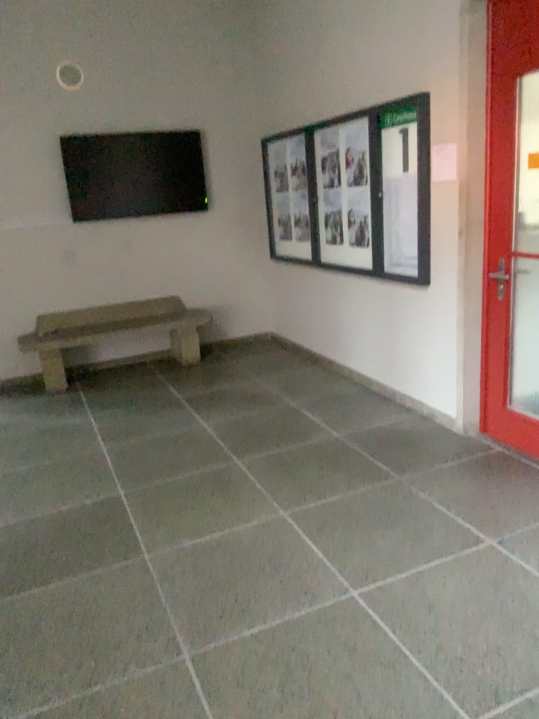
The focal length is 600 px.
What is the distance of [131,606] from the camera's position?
2385mm

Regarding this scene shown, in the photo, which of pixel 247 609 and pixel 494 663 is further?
pixel 247 609

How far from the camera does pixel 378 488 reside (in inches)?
123

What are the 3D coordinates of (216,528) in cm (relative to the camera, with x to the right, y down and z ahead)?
(-25, 86, 290)

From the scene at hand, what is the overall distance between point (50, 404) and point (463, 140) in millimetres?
3618

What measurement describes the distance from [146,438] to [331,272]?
200cm

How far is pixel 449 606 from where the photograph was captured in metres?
2.23

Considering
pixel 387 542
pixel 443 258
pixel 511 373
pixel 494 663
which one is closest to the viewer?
pixel 494 663

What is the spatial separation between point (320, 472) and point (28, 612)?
163cm

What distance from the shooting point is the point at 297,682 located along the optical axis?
1949 millimetres

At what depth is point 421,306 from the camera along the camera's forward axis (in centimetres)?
390

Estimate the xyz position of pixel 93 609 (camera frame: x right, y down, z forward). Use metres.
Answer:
(-0.70, 1.03, 2.39)

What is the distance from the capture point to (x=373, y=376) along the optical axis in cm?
459

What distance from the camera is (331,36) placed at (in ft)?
14.1

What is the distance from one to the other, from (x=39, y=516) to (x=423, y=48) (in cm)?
335

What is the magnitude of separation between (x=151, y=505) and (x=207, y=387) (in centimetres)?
187

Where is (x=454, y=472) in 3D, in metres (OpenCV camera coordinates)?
(1.01, 0.65, 3.24)

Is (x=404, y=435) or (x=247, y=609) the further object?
(x=404, y=435)

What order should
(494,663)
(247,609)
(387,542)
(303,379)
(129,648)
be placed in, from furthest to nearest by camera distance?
(303,379), (387,542), (247,609), (129,648), (494,663)

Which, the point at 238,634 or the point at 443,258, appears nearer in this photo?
the point at 238,634

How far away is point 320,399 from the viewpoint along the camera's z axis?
14.7 ft

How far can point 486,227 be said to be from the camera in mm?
3285

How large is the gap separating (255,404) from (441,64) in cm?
253
